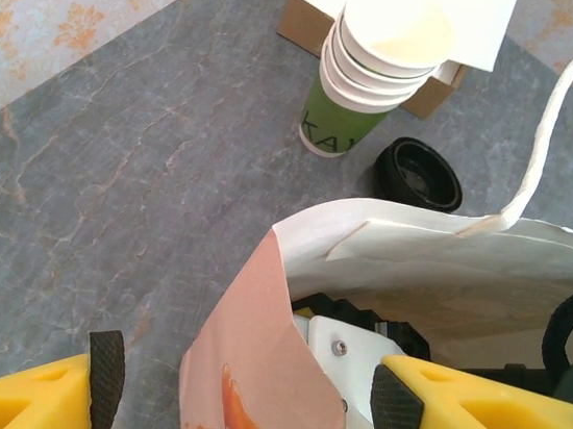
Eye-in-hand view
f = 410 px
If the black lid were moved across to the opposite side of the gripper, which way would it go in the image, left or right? left
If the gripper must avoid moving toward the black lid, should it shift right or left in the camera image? left
